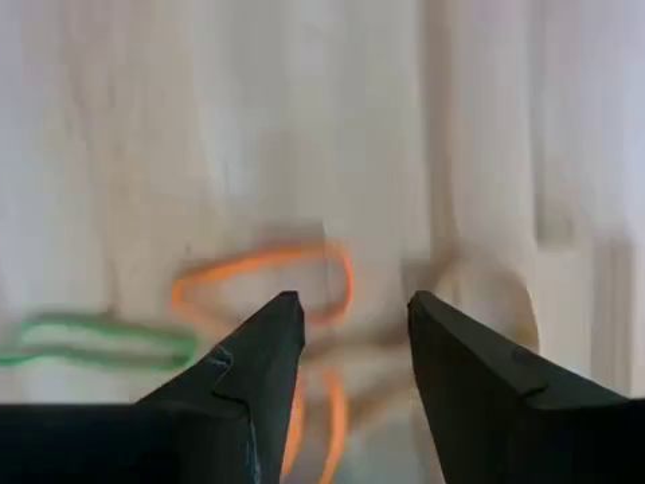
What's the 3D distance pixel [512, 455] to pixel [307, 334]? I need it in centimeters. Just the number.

12.8

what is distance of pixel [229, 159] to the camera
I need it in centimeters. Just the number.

17.0

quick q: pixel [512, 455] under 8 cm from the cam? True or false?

True

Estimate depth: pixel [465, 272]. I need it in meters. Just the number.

0.183

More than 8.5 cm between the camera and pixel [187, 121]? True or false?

True

